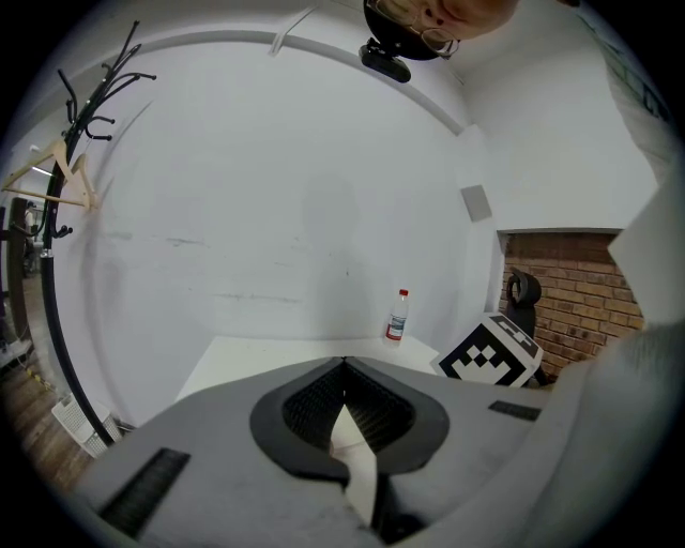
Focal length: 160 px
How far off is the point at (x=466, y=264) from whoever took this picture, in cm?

Approximately 91.2 cm.

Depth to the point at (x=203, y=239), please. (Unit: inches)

Approximately 16.4 in.

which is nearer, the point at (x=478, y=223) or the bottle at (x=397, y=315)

The bottle at (x=397, y=315).

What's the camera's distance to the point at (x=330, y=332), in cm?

Approximately 60.0 cm.

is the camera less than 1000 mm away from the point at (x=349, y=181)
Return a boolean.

True

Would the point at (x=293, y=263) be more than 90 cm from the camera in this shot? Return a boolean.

False

